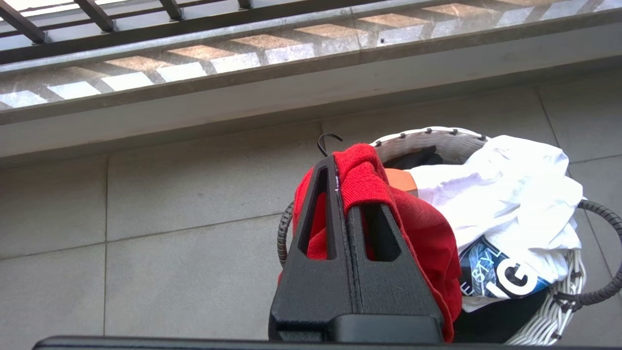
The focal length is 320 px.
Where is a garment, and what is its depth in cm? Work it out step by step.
Position in the image: (506, 196)
Edge pixels: (483, 147), (538, 289)
Span in the image = sqrt((538 - 483)**2 + (289 - 147)**2) = 152 px
Physical span ~ 20.5 cm
Depth = focal length * physical span / span in the image = 320 * 20.5 / 152 = 43.2 cm
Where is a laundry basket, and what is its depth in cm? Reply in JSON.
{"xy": [457, 141], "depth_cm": 50.3}
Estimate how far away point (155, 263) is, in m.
0.816
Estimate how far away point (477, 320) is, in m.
0.443
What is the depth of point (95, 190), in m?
0.876
